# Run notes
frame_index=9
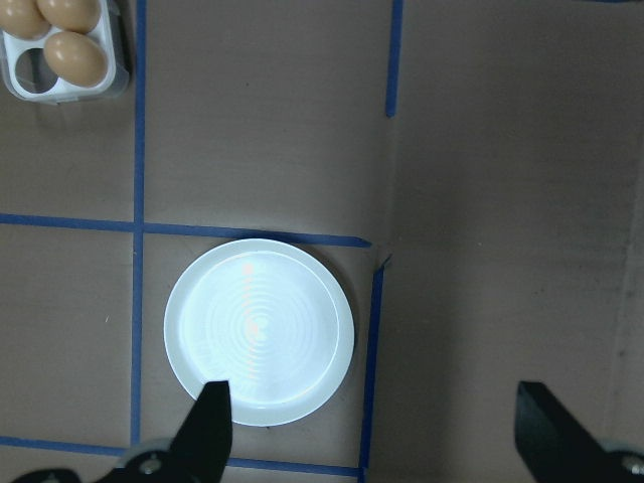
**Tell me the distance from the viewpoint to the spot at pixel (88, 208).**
18.1 inches

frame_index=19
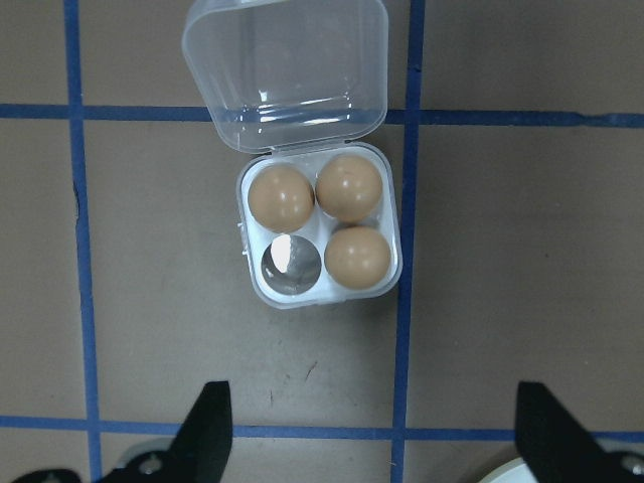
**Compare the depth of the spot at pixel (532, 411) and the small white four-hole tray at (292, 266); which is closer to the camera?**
the spot at pixel (532, 411)

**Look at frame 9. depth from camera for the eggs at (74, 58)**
15.3 inches

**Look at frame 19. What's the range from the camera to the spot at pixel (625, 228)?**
13.3 inches

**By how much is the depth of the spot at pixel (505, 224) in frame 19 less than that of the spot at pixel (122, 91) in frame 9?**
4.1 inches

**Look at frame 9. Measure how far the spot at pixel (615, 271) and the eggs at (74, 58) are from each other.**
20.6 inches

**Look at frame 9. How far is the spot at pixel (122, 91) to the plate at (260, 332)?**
10.5 inches

